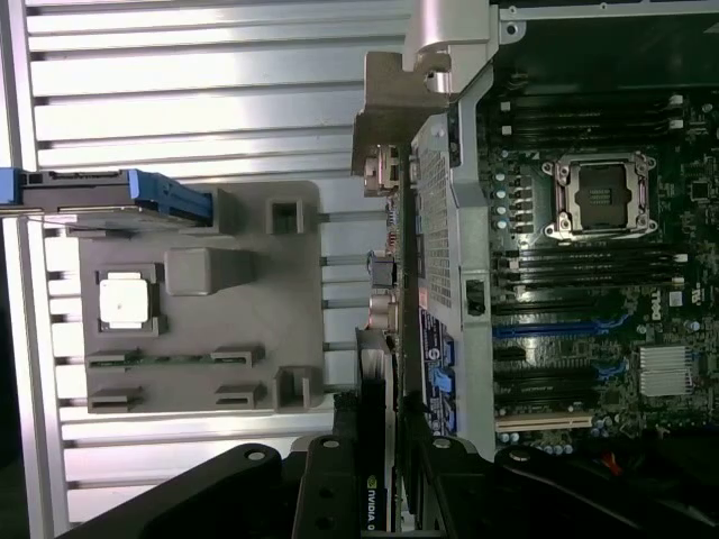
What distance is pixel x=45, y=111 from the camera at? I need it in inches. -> 16 inches
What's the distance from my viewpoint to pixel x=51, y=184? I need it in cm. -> 25 centimeters
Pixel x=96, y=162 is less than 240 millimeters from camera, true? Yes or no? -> no
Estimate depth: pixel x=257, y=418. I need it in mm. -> 414 millimeters
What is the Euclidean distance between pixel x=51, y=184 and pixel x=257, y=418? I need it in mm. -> 261 millimeters
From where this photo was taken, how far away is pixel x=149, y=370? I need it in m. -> 0.40 meters
